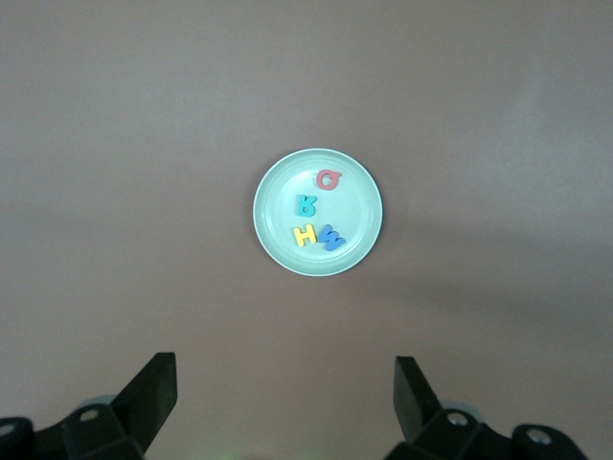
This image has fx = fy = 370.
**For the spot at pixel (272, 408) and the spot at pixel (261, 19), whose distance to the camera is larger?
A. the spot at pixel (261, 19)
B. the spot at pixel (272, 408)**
B. the spot at pixel (272, 408)

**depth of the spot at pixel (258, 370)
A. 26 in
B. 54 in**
A. 26 in

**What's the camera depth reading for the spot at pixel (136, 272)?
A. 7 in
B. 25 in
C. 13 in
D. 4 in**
B. 25 in

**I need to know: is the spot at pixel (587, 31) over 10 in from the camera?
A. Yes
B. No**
A. Yes

